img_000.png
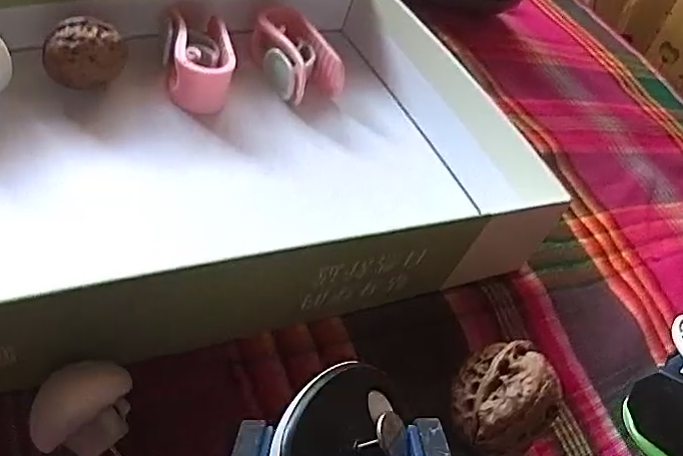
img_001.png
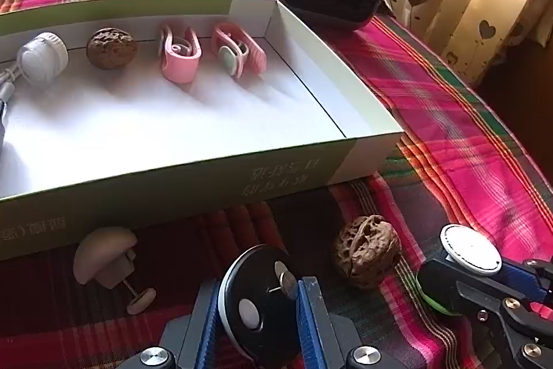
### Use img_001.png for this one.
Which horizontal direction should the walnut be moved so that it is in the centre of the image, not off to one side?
left

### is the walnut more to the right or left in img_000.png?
right

